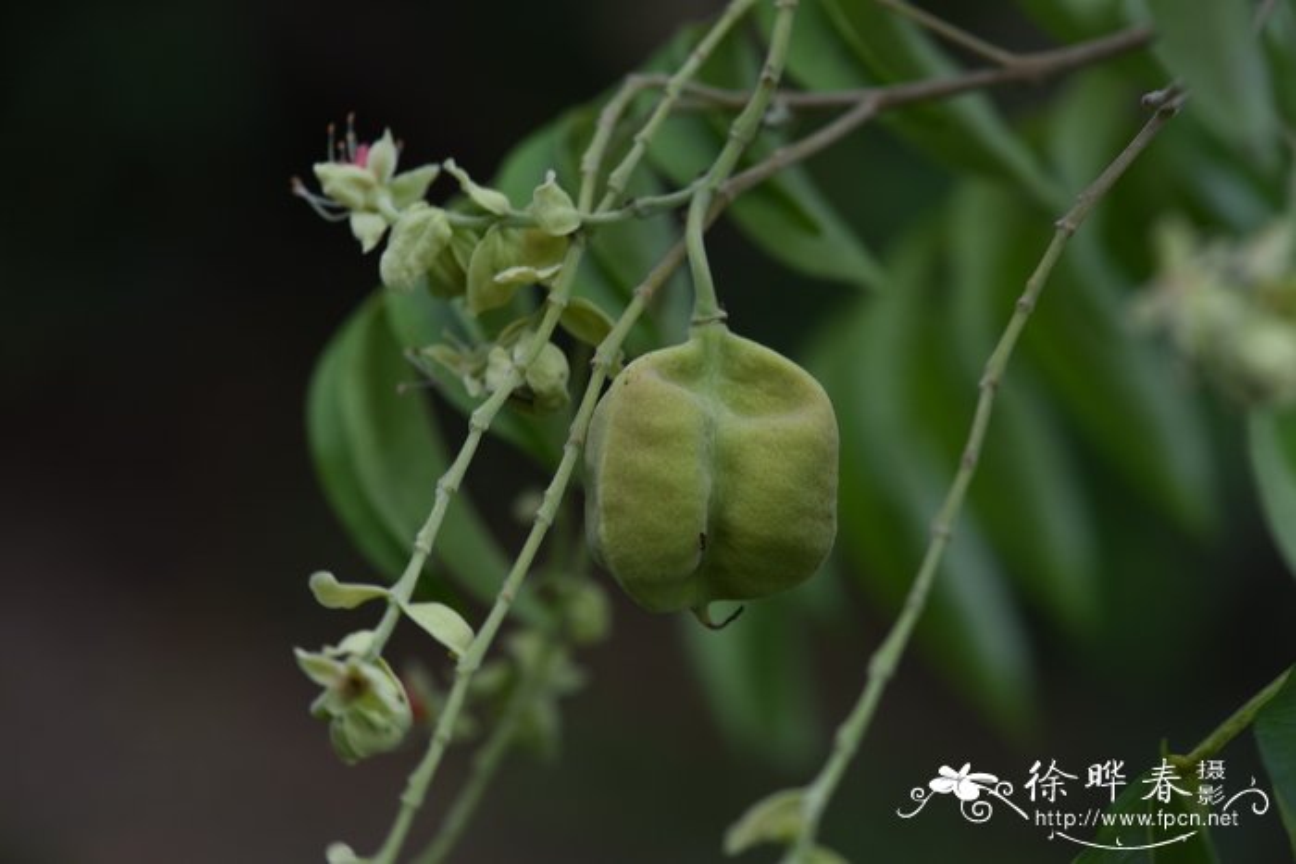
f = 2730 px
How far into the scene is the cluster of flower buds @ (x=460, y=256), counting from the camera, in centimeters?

about 31.0 cm

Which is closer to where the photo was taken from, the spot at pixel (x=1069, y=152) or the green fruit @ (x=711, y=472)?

the green fruit @ (x=711, y=472)

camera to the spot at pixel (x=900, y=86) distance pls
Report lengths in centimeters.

about 38.4 cm

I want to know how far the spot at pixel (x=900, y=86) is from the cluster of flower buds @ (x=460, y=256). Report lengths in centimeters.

about 9.8 cm

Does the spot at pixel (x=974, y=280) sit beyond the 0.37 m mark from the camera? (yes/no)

yes

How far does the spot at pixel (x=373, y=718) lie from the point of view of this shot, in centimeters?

about 28.6 cm

